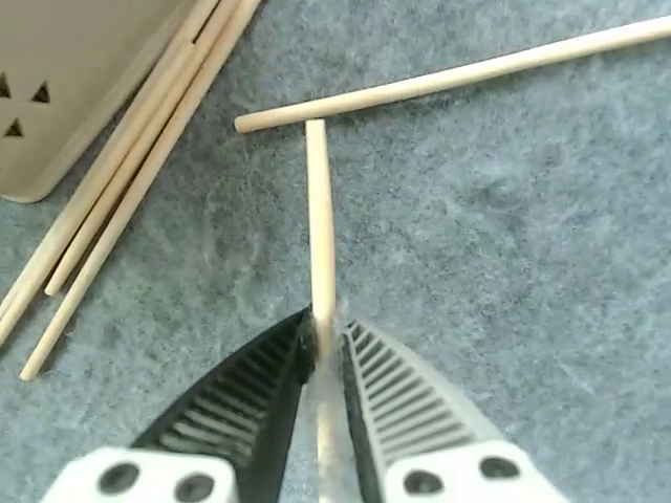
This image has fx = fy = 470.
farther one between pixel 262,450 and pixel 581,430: pixel 581,430
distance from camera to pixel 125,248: 189 mm
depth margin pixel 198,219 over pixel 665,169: 29 mm
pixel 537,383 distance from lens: 172 mm
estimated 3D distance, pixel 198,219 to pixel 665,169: 161 mm
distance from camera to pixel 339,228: 173 mm
